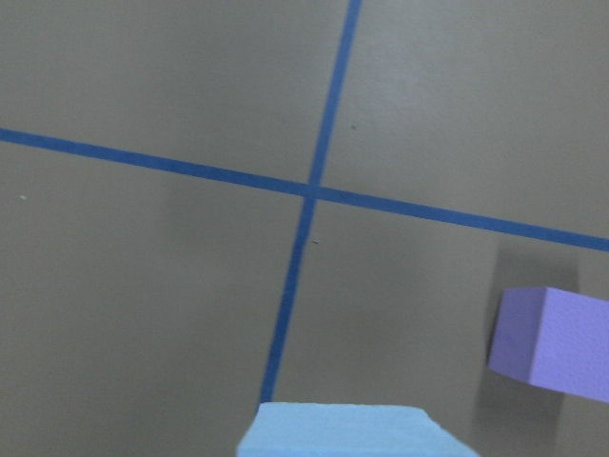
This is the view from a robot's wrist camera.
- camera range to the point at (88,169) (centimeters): 34
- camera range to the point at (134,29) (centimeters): 36
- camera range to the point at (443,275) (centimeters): 33
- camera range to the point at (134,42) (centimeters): 36
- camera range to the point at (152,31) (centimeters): 36
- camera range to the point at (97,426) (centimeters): 31
